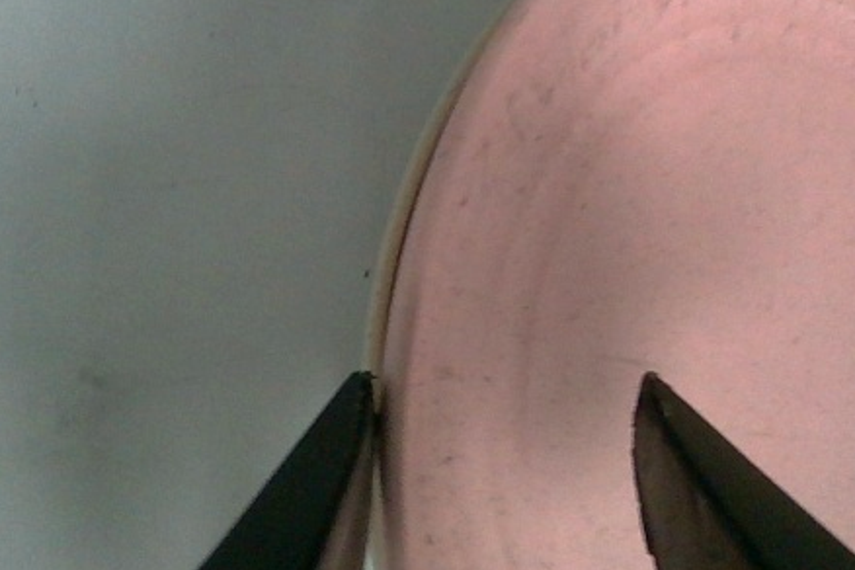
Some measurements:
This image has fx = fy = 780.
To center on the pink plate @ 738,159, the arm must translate right.
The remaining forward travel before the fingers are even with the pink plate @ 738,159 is 7.4cm.
